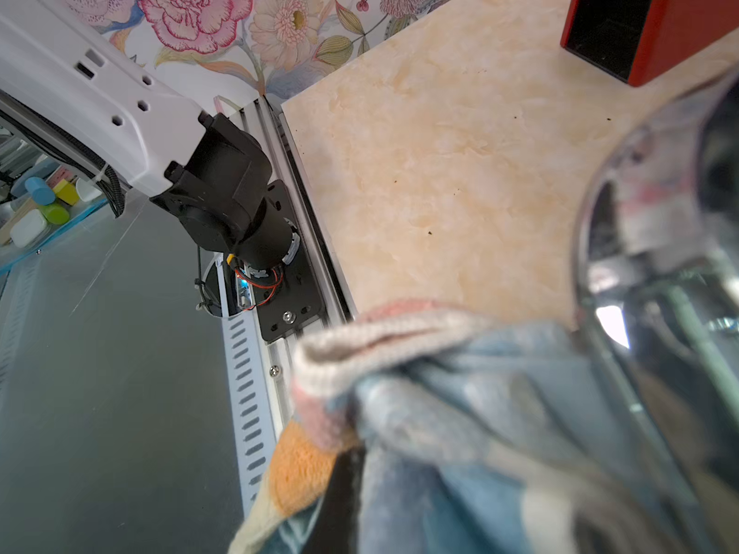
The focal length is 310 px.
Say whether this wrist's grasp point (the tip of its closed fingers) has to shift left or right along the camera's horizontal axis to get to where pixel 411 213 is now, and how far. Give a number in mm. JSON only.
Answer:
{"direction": "right", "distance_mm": 45}

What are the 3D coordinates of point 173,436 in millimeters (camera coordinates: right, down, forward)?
(-194, 147, 312)

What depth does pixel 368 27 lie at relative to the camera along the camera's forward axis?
0.521m

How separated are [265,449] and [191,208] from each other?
20.0 cm

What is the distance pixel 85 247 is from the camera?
0.508m

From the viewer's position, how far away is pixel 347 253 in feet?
1.115

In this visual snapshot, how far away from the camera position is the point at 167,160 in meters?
0.206

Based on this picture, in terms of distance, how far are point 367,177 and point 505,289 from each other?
205 mm

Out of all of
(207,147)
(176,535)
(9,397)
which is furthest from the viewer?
(9,397)

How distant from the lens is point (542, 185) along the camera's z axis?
0.297 m

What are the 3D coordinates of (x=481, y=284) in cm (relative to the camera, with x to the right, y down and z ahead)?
(10.0, 0.6, 27.7)

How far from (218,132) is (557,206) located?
0.295 meters

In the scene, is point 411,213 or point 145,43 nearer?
point 411,213

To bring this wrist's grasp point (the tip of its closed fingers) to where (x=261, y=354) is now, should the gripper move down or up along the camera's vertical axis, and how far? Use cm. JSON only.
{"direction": "down", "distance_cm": 2.6}

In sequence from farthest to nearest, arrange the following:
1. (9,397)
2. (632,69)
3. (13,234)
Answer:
(13,234), (9,397), (632,69)

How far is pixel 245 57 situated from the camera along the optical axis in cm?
49.0

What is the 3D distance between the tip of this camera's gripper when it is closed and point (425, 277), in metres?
0.214

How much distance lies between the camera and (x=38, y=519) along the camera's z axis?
32.1 cm

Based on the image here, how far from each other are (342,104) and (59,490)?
544 mm

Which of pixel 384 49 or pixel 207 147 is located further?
pixel 384 49

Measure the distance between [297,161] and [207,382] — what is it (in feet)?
0.943

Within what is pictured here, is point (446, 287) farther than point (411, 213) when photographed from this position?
No

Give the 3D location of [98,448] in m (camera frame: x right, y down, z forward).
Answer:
(-0.287, 0.169, 0.333)

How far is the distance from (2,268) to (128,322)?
38.9 centimetres

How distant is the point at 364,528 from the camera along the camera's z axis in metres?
0.067

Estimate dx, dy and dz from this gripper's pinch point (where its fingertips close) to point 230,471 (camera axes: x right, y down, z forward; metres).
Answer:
(-0.124, 0.113, 0.183)

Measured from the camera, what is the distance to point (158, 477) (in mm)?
298
